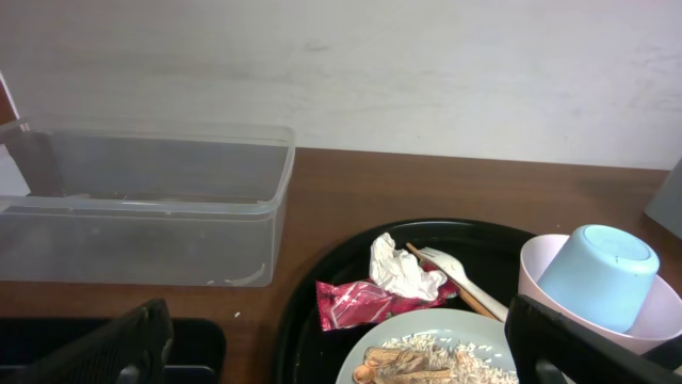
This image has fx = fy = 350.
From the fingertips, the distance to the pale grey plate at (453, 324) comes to 9 inches.
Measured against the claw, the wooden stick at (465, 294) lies right.
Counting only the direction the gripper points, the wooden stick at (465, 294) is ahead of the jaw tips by 7 inches.
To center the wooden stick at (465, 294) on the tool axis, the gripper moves 5 inches right and 6 inches down.
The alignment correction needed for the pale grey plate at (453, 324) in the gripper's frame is 4 inches right and 6 inches down.
